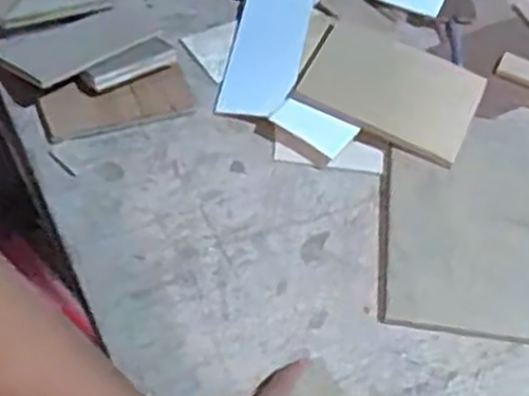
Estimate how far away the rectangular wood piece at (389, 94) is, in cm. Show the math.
Edges: (304, 59), (467, 130)
Real size: about 16.9 cm
Size in the image = sqrt((467 - 304)^2 + (130 - 59)^2) = 178 px
Focal length: about 760 px
Distance from the camera = focal length * real size / size in the image = 760 * 16.9 / 178 = 72.2 cm
